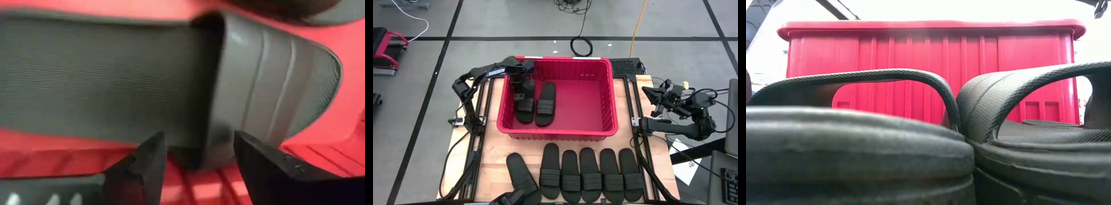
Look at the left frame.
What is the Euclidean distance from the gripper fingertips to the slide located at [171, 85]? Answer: 4.5 centimetres
